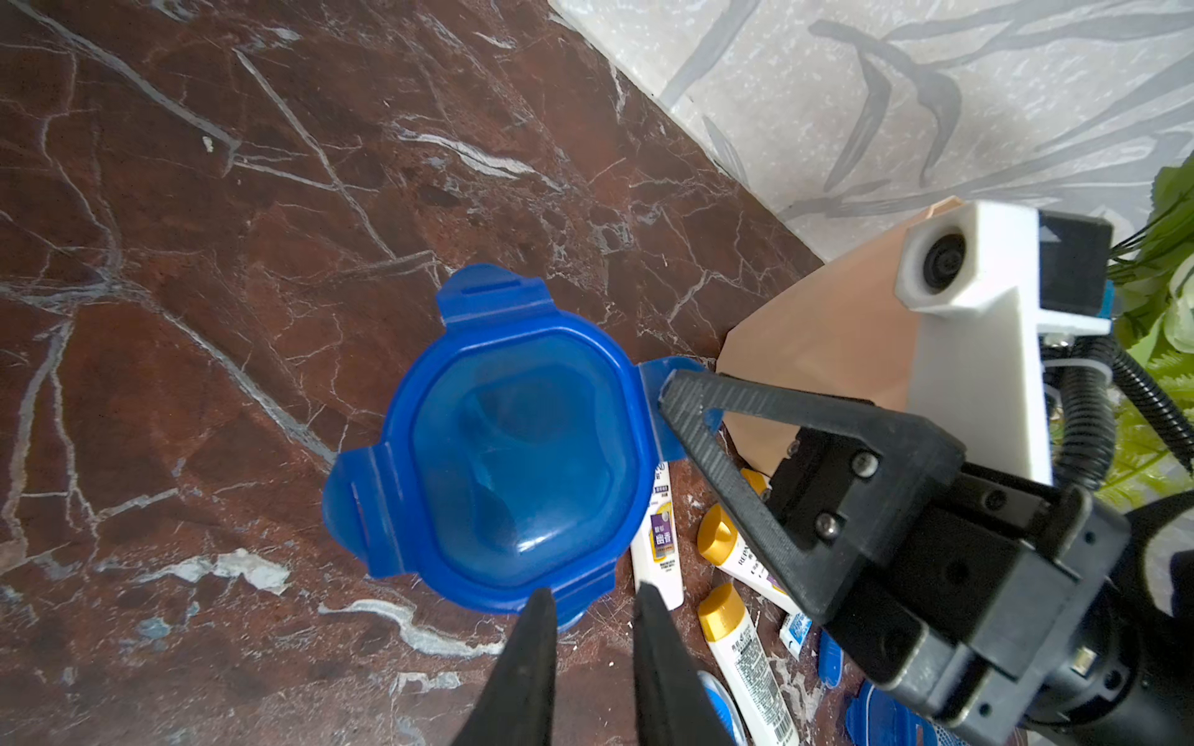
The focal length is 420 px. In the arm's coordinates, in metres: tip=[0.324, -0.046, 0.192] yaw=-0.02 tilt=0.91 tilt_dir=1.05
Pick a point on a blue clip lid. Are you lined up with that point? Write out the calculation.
Blue clip lid: pixel (495, 498)
Going straight down, the gripper lands at: (520, 581)
Gap right in the image: about -0.009 m
Gap up in the image: about 0.024 m
Image right, in the arm's axes = (cos(yaw), sin(yaw)) = (cos(-0.02), sin(-0.02)) = (1.000, -0.020)
Image up, in the arm's axes = (-sin(yaw), cos(yaw)) = (0.020, 1.000)
Move = gap right * image right + gap up * image up = -0.009 * (1.000, -0.020) + 0.024 * (0.020, 1.000) = (-0.009, 0.024) m
Target = tip + move = (0.324, -0.046) + (-0.009, 0.024) = (0.315, -0.022) m
Length of the move = sqrt((-0.009)^2 + 0.024^2) = 0.026 m
Lined up (within 0.02 m)? 0.026 >= 0.02, so no
